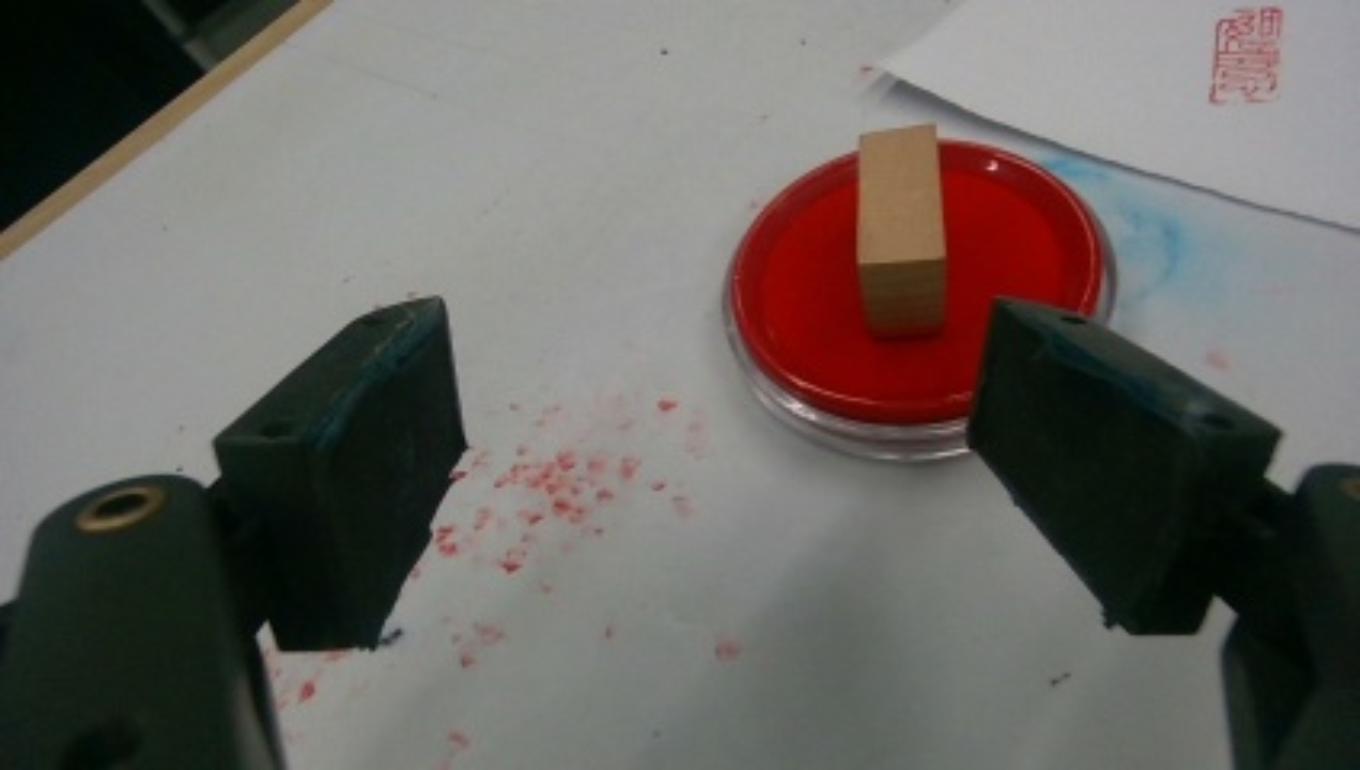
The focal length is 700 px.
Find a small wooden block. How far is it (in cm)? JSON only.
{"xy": [899, 248], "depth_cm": 12.2}
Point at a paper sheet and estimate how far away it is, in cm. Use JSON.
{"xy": [1201, 91], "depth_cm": 16.6}
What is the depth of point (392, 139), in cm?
27.0
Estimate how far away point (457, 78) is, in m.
0.28
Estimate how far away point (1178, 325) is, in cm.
13.7
